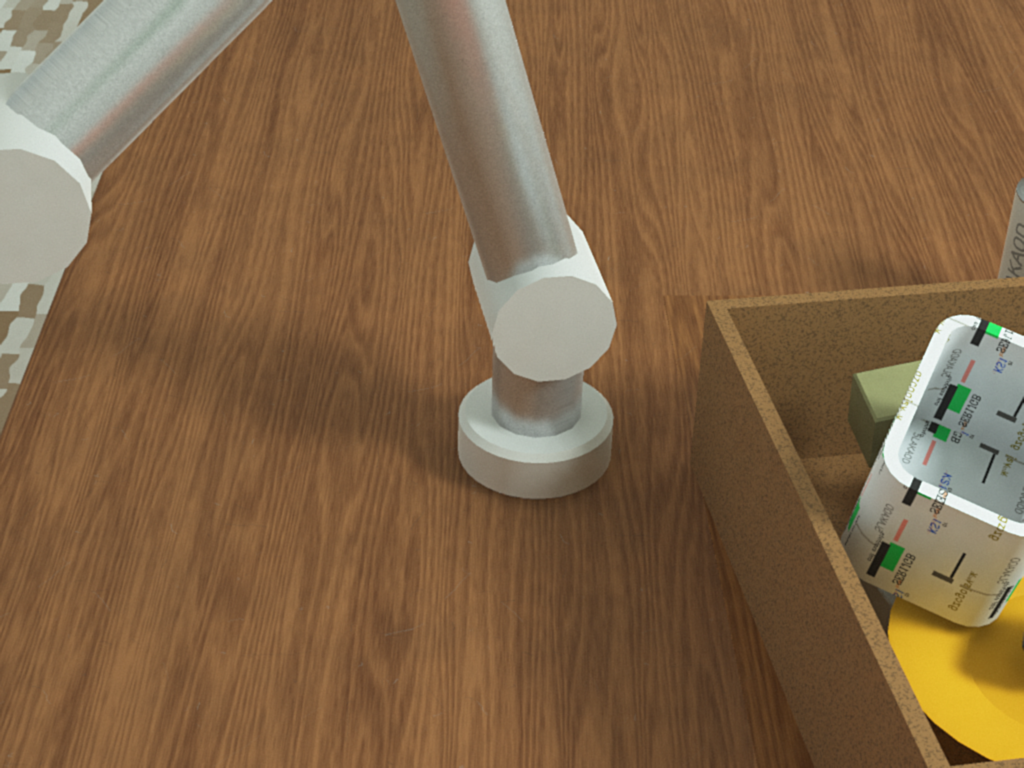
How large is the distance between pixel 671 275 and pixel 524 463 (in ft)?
0.934

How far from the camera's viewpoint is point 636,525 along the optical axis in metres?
1.117

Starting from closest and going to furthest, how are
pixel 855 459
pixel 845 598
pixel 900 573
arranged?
pixel 845 598 → pixel 900 573 → pixel 855 459

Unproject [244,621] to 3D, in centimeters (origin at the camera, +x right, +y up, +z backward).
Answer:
(-14.8, -13.2, -104.0)

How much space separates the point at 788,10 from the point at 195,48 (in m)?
0.946

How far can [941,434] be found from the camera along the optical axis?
1.031 meters

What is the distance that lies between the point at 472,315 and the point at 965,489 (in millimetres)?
409

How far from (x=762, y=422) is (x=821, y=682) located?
0.146 meters

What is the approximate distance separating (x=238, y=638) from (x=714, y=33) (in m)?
0.860

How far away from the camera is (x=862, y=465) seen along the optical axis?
116.4cm

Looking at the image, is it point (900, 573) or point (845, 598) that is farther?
point (900, 573)

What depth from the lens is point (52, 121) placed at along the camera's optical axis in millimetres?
873

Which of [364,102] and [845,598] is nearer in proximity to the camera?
[845,598]

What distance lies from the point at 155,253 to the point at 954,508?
26.38 inches

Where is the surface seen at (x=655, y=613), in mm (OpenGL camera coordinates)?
(81, -129, -1054)

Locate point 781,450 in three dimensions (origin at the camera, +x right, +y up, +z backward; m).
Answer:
(0.141, -0.035, -0.981)

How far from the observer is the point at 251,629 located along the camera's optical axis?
1035mm

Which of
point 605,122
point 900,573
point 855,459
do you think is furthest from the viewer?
point 605,122

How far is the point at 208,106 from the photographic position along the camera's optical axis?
5.057 feet

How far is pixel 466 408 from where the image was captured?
3.770 feet

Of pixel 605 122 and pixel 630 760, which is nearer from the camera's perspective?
pixel 630 760

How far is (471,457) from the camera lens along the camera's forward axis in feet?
3.728

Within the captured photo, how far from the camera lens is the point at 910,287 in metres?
1.115
